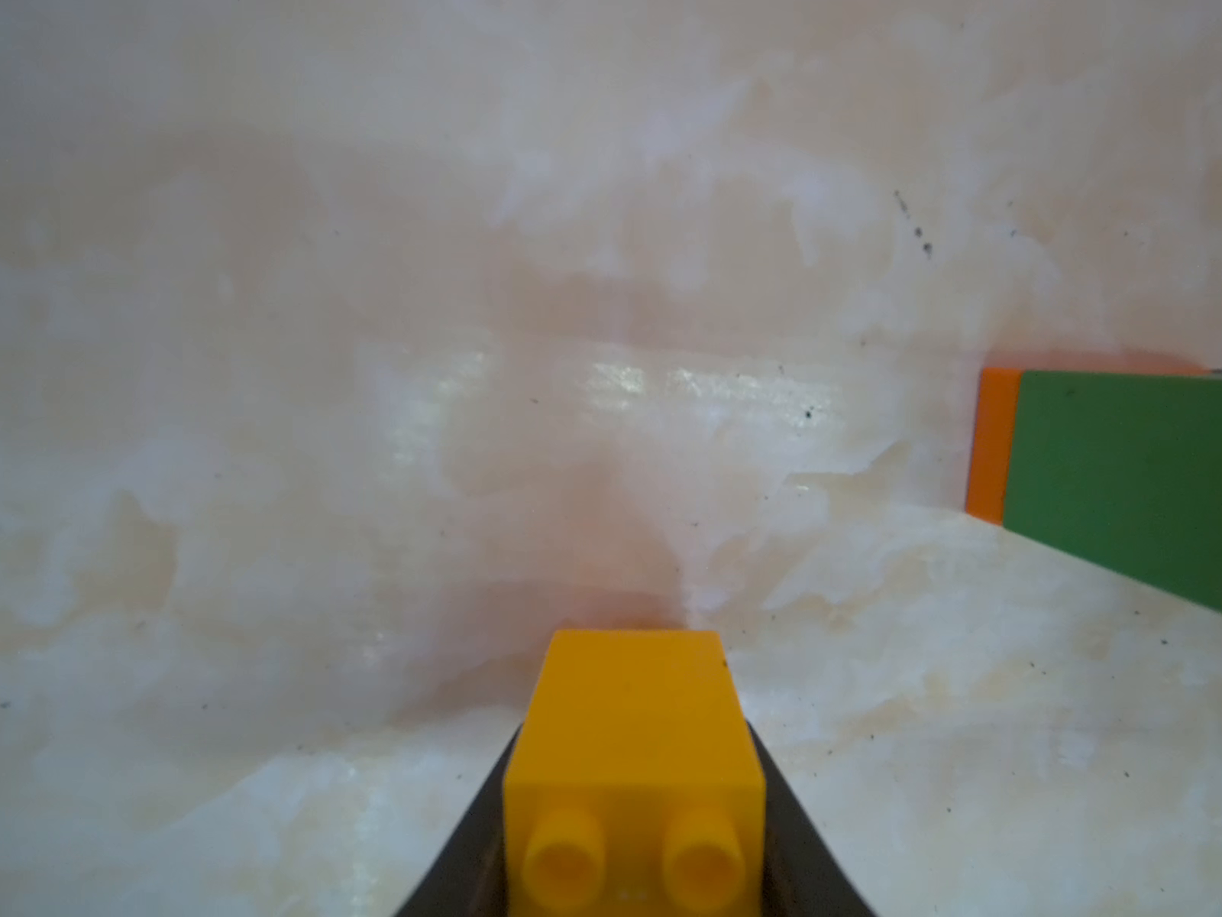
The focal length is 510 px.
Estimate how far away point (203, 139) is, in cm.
8.2
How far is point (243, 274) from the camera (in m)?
0.086
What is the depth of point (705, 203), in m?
0.097
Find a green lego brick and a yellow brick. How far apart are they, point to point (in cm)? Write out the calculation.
Green lego brick: at (1138, 456), depth ~ 8.4 cm
Yellow brick: at (634, 778), depth ~ 6.4 cm
Difference across the image ~ 9.1 cm
Depth difference = 8.4 - 6.4 = 2.0 cm
Distance = sqrt(difference across the image**2 + depth difference**2) = sqrt(9.1**2 + 2.0**2) = 9.3 cm
